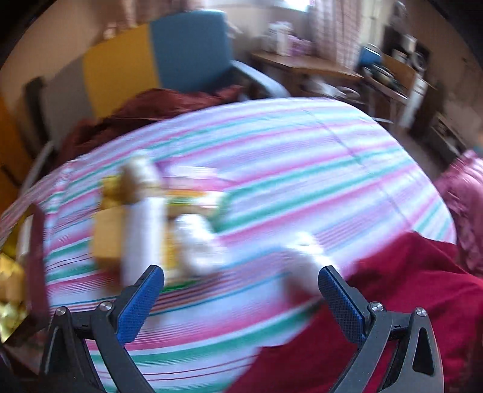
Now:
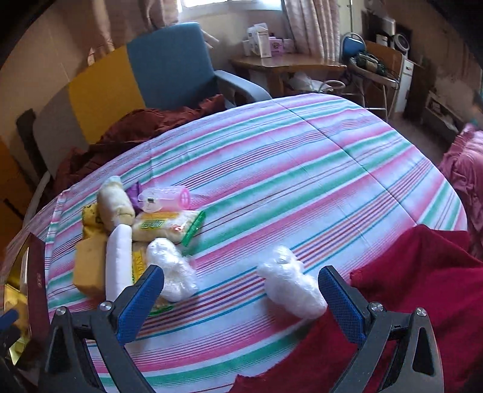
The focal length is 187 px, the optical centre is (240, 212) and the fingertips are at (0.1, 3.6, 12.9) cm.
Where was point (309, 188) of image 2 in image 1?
[323, 186]
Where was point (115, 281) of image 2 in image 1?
[140, 253]
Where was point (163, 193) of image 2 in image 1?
[192, 172]
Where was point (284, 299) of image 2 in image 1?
[301, 278]
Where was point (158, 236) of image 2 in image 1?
[184, 212]
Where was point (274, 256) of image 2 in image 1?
[294, 240]
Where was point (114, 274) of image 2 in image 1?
[139, 246]
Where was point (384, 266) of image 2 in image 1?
[383, 261]
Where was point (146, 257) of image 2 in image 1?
[172, 231]
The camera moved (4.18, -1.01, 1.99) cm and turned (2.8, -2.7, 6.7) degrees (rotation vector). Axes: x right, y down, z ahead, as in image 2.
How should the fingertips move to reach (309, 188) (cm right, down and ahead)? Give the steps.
Same point in image 1: (323, 186)
Lens distortion: too large to triangulate
Depth by eye ≈ 24.3 cm
Right of the camera ≈ 9.5 cm
Down from the camera ≈ -3.3 cm
Offset = (right, down, depth) - fingertips = (9.5, -3.3, 24.3) - (0.1, 3.6, 12.9) = (9.4, -6.9, 11.4) cm
Would the fingertips close on that exact spot? no
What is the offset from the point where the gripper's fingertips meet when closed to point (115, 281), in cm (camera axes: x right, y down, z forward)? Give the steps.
Same point in image 1: (140, 253)
Lens distortion: too large to triangulate
Depth by eye ≈ 14.4 cm
Right of the camera ≈ -12.4 cm
Down from the camera ≈ 6.8 cm
Offset = (right, down, depth) - fingertips = (-12.4, 6.8, 14.4) - (0.1, 3.6, 12.9) = (-12.5, 3.2, 1.5) cm
Would the fingertips close on that exact spot? no
